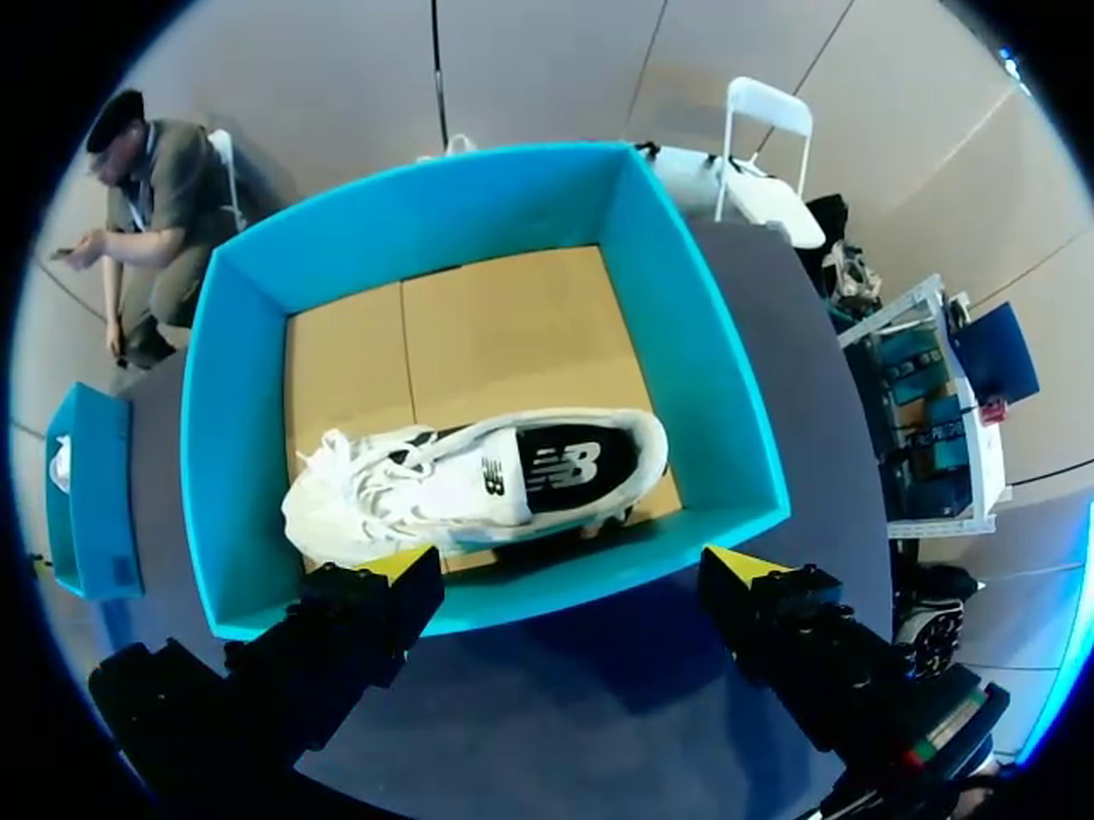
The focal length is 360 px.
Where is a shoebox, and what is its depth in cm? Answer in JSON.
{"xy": [465, 217], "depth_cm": 26.7}
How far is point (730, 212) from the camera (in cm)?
125.4
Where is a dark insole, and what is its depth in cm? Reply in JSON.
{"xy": [571, 462], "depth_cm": 25.8}
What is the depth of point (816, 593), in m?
0.06
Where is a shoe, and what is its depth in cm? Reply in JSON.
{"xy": [534, 474], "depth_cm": 25.5}
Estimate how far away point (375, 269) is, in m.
0.29
